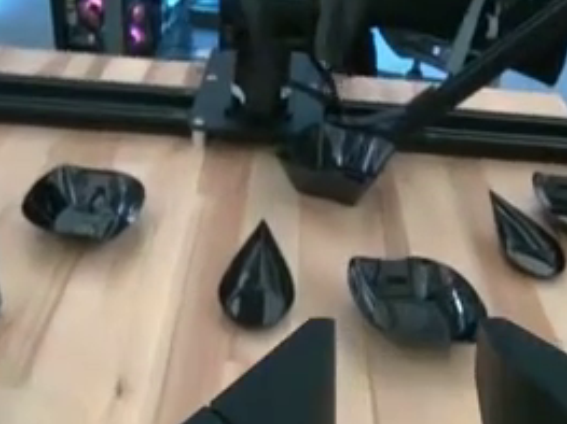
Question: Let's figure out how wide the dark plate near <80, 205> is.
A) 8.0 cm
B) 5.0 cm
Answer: A)

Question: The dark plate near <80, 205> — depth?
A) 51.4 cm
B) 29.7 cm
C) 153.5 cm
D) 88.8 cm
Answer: A)

